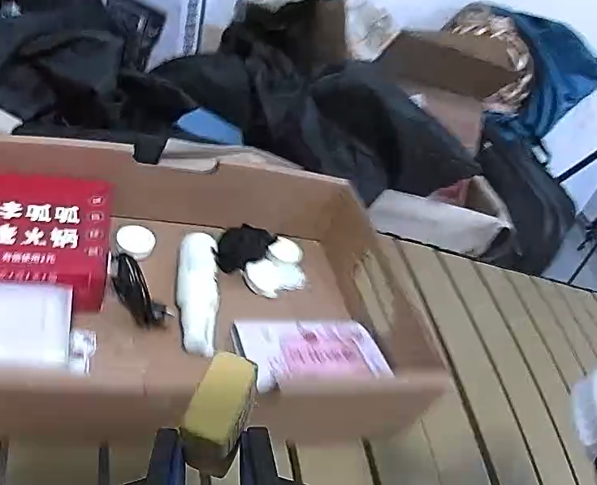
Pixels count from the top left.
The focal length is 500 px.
Is the distance from the camera to the pink leaflet located at (316, 351) smaller than the distance from the camera to the shallow cardboard box located at (19, 400)?
A. Yes
B. No
B
how far apart the shallow cardboard box located at (19, 400) and the red carton located at (36, 241)
A. 280 mm
B. 134 mm
B
How far does the spot at pixel (105, 171) lie from the point of view of this shot?
A. 202 mm
B. 644 mm
C. 1151 mm
D. 360 mm
D
please estimate depth for the small yellow sponge block located at (218, 404)
A. 72 mm
B. 111 mm
B
Estimate the true distance between the spot at pixel (242, 338) and the small yellow sponge block located at (218, 404).
A. 457 mm
B. 217 mm
B
Camera distance of the red carton located at (36, 241)?
A. 83 mm
B. 299 mm
C. 128 mm
D. 195 mm
B
